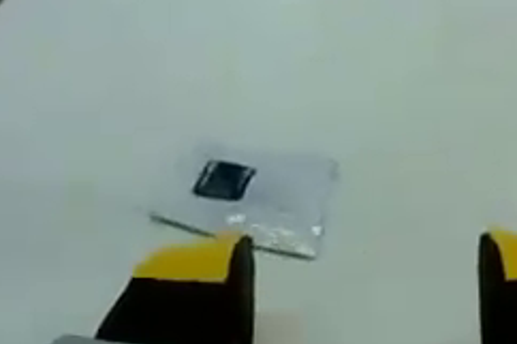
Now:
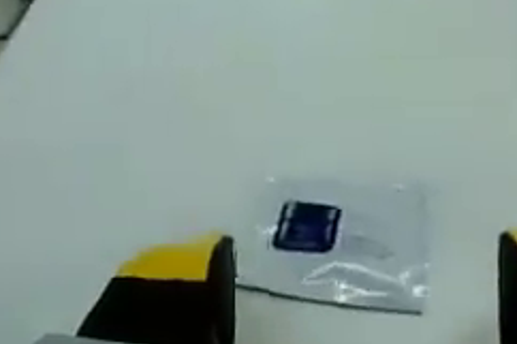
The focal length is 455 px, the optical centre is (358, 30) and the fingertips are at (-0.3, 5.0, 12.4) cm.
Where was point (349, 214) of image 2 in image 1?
[261, 174]
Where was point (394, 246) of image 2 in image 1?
[296, 202]
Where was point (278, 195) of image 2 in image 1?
[204, 156]
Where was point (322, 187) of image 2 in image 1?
[244, 153]
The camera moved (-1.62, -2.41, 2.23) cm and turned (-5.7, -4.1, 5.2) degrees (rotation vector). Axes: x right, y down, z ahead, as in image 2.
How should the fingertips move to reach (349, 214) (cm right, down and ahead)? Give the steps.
In image 1: (261, 174)
Lens distortion: large, but it has little effect on this depth
Without the rotation = (261, 174) rotated by (5.7, 4.1, -5.2) degrees = (308, 131)
Disparity in y = 131 - 214 = -83 px
Pixels from centre = 131 - 30 = 101 px
Depth = (focal length * move down - pixels from centre * move ahead) / disparity = (455 * (-2.41) - 101 * 2.23) / (-83) = (-1096.55 - 225.23) / (-83) = -1321.78 / (-83) = 15.9 cm
Right of the camera: about -0.4 cm
Down from the camera: about 6.8 cm
From the fingertips = (right, down, depth) - fingertips = (-0.4, 6.8, 15.9) - (-0.3, 5.0, 12.4) = (-0.1, 1.8, 3.5) cm
Is that point where the fingertips would close? no
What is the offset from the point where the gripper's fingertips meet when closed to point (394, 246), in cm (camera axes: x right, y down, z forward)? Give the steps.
In image 1: (296, 202)
Lens distortion: too large to triangulate
Depth by eye: about 14.0 cm
Right of the camera: about 1.2 cm
Down from the camera: about 7.2 cm
From the fingertips = (right, down, depth) - fingertips = (1.2, 7.2, 14.0) - (-0.3, 5.0, 12.4) = (1.5, 2.2, 1.6) cm
Is that point where the fingertips would close? no
